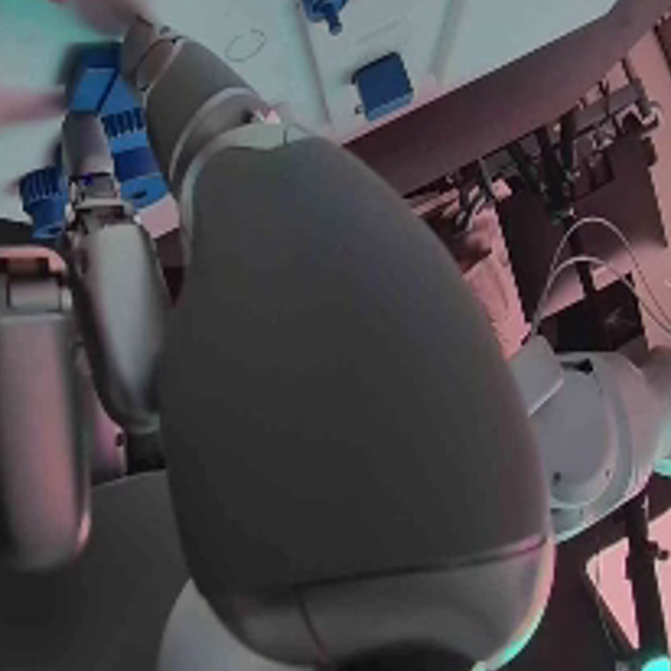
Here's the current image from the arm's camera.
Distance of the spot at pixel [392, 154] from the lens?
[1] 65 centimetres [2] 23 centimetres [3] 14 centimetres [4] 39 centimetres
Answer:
[4] 39 centimetres
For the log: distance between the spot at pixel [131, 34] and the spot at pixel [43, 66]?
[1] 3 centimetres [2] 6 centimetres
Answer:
[1] 3 centimetres
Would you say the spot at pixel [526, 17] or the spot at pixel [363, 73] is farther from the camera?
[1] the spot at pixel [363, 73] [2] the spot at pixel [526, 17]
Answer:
[2] the spot at pixel [526, 17]
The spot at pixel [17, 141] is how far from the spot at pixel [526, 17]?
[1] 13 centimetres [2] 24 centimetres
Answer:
[2] 24 centimetres
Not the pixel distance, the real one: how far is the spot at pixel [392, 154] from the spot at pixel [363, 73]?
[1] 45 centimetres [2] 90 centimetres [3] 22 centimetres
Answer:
[3] 22 centimetres
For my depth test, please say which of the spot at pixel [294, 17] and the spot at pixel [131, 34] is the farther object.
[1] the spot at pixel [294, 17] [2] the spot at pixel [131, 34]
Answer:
[1] the spot at pixel [294, 17]
